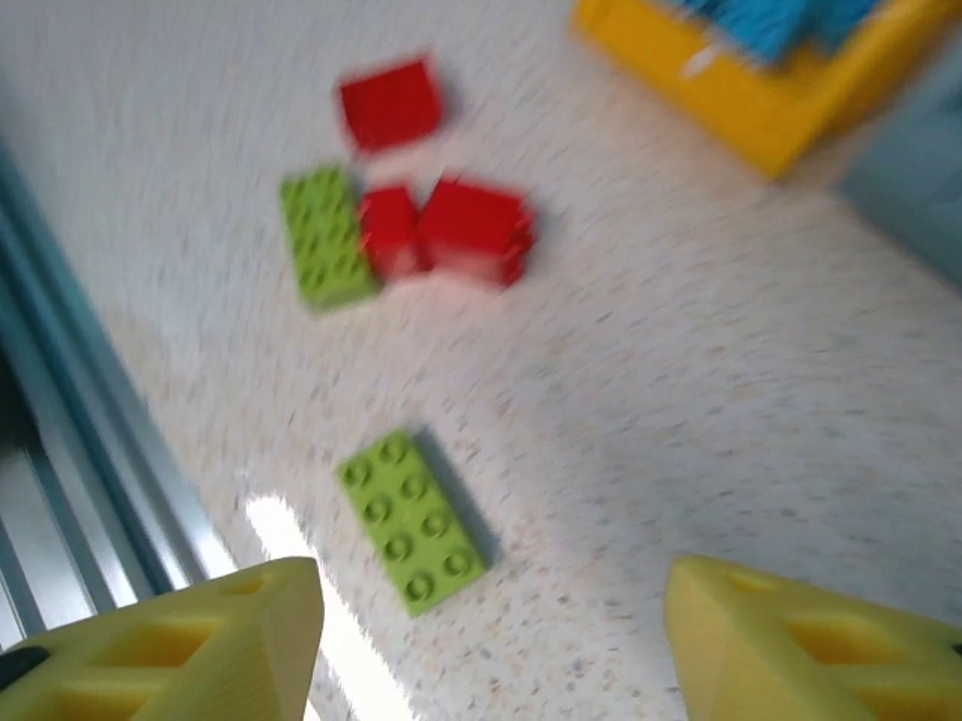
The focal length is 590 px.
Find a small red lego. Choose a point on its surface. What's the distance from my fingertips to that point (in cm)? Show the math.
Where the fingertips would meet: pixel (491, 584), depth ≈ 9.3 cm
Small red lego: pixel (393, 105), depth ≈ 27.2 cm
Forward = object depth − fingertip depth = 27.2 − 9.3 = 17.9 cm
Right of the fingertips ≈ -4.3 cm
Down from the fingertips ≈ -15.6 cm
Straight-line distance = √(forward² + right² + down²) = √(17.9² + (-4.3)² + (-15.6)²) = 24.1 cm
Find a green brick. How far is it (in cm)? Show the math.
Position in the image: (429, 556)
Edges: (365, 450), (450, 595)
Size in pixels = √((450 − 365)² + (595 − 450)²) = 168 px
True size ≈ 6.3 cm
Distance from the camera = focal length × true size / size in pixels = 590 × 6.3 / 168 = 22.1 cm
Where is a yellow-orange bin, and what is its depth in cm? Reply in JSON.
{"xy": [770, 113], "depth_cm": 22.5}
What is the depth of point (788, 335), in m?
0.241
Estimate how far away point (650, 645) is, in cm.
21.4
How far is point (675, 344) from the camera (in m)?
0.246
